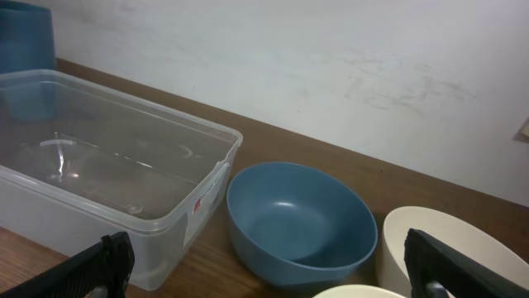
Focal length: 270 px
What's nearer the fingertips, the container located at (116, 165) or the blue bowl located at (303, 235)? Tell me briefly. The blue bowl, it's closer.
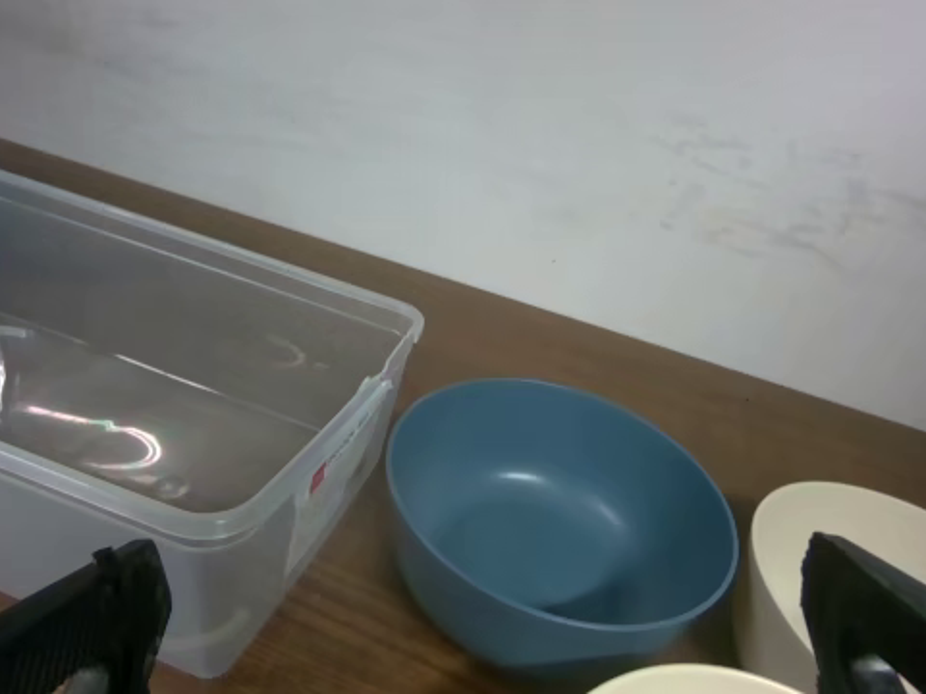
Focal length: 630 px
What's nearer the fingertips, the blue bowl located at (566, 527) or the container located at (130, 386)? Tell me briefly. The blue bowl, it's closer.
